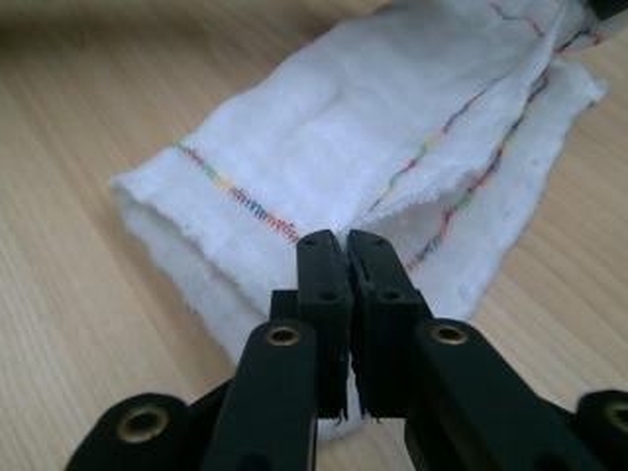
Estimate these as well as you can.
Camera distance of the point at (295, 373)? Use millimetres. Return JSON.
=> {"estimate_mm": 61}
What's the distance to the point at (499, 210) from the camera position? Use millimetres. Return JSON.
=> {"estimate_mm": 208}
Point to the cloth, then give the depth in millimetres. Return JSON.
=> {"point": [352, 128], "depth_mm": 212}
